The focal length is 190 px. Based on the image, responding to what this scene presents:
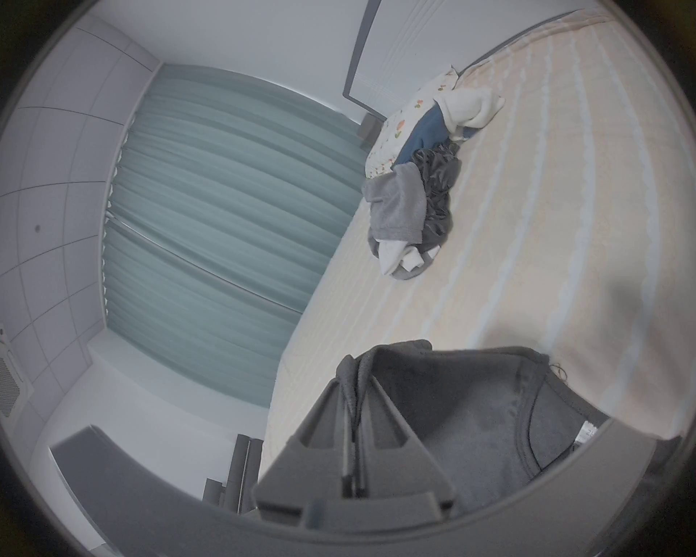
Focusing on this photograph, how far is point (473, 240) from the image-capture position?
24.1cm

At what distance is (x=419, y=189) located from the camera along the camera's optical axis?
307mm

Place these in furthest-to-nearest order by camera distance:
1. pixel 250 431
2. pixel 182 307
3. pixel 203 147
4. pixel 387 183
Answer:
1. pixel 250 431
2. pixel 182 307
3. pixel 203 147
4. pixel 387 183

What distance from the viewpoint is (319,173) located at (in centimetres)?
136.9

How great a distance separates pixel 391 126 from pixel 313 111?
34.05 inches

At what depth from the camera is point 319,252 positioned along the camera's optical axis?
5.189 ft

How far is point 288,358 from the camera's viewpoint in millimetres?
1183

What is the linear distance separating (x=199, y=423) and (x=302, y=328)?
1.968 meters

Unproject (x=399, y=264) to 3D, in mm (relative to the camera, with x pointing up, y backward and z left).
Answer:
(28, -356, -100)

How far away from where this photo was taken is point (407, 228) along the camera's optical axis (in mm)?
282

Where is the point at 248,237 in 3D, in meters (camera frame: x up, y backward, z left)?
(0.346, -1.442, 0.828)

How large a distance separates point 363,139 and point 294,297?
58.26 inches

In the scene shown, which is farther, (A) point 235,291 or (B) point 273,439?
(A) point 235,291

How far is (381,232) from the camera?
0.319 meters

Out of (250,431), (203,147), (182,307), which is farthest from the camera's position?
(250,431)

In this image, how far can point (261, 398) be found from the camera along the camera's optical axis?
6.725 feet

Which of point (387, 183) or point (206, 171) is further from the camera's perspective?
point (206, 171)

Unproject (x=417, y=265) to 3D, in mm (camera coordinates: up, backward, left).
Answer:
(24, -317, -123)

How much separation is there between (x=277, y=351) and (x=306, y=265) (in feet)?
3.276

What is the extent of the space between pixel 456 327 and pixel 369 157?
1063 mm

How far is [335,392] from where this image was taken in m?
0.072

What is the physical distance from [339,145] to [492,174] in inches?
56.51

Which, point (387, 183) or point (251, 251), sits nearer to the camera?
point (387, 183)
